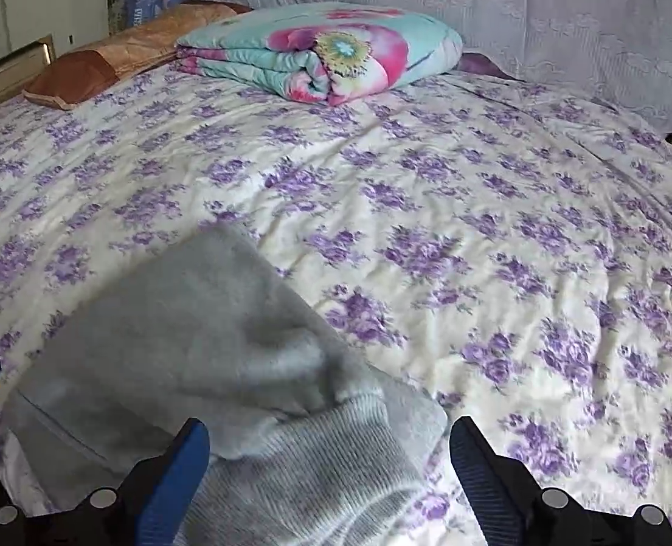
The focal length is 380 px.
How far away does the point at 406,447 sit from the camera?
0.576ft

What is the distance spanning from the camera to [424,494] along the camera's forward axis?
181 mm

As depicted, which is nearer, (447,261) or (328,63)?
(447,261)

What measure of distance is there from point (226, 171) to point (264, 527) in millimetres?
347

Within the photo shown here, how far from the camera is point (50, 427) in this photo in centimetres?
15.1

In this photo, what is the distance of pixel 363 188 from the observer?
390mm

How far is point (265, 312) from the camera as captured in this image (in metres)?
0.200

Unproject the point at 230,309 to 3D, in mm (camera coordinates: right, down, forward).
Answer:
(-59, 20, 203)

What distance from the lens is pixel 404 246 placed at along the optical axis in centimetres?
33.5

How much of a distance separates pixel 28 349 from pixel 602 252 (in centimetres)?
58.9

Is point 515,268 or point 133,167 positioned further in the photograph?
point 133,167

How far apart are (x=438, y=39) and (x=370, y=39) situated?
0.681 ft

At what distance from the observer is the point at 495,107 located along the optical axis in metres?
0.610

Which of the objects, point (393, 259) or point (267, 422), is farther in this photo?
point (393, 259)

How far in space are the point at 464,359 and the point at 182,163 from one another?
0.355 meters

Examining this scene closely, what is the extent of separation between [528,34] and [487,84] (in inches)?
6.24

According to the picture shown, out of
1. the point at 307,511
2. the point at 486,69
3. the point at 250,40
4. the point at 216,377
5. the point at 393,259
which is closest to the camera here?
the point at 307,511

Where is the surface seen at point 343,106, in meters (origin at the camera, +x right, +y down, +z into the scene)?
(0.012, -0.244, 0.507)

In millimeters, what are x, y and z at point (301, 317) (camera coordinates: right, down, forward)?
(-18, 23, 192)

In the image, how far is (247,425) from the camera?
0.138 metres

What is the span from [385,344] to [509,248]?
179 mm

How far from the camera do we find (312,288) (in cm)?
29.0

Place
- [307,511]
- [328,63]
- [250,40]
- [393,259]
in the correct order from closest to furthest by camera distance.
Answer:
[307,511] → [393,259] → [328,63] → [250,40]
